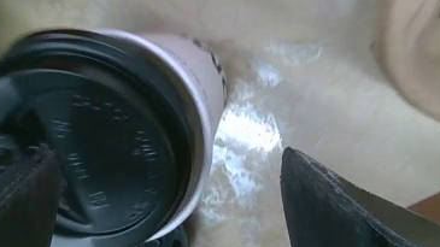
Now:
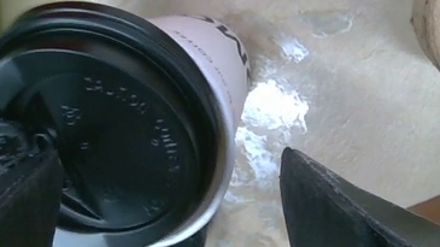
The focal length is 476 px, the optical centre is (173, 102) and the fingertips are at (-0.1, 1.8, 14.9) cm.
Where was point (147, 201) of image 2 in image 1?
[130, 206]
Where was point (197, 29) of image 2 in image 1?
[181, 53]
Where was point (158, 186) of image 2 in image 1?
[139, 192]
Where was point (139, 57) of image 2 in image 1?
[124, 77]
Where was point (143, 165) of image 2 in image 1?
[125, 173]
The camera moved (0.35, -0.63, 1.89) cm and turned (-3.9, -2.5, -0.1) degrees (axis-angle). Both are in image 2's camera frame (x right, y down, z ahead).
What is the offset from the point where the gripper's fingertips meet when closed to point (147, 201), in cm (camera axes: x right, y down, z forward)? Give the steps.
Match in image 1: (130, 206)
Lens distortion: small
Corrected for the turn = (130, 206) rotated by (3.9, 2.5, 0.1) degrees = (151, 172)
Shift in y = 172 - 201 = -29 px
Pixels from centre = 172 - 102 = 70 px
Depth = (focal length · move down - pixels from centre · move ahead) / shift = (476 · (-0.63) - 70 · 1.89) / (-29) = (-299.88 - 132.3) / (-29) = -432.18 / (-29) = 14.9 cm
Right of the camera = (x - centre x) · depth / focal length = (147 - 173) · 14.9 / 476 = -0.8 cm
Down from the camera = (y - centre y) · depth / focal length = (201 - 102) · 14.9 / 476 = 3.1 cm
Offset = (right, down, depth) - fingertips = (-0.8, 3.1, 14.9) - (-0.1, 1.8, 14.9) = (-0.7, 1.3, 0.0) cm
Is that point where the fingertips would close? yes
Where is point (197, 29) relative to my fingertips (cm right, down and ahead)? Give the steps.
Match in image 1: (181, 53)
Lens distortion: small
Corrected for the turn = (181, 53) rotated by (3.9, 2.5, 0.1) degrees = (202, 20)
Shift in y = 20 - 29 = -9 px, too small to triangulate
Estimated depth ≈ 20.3 cm
Right of the camera = (x - centre x) · depth / focal length = (197 - 173) · 20.3 / 476 = 1.0 cm
Down from the camera = (y - centre y) · depth / focal length = (29 - 102) · 20.3 / 476 = -3.1 cm
Offset = (right, down, depth) - fingertips = (1.0, -3.1, 20.3) - (-0.1, 1.8, 14.9) = (1.1, -4.9, 5.4) cm
Is that point where the fingertips would close? no
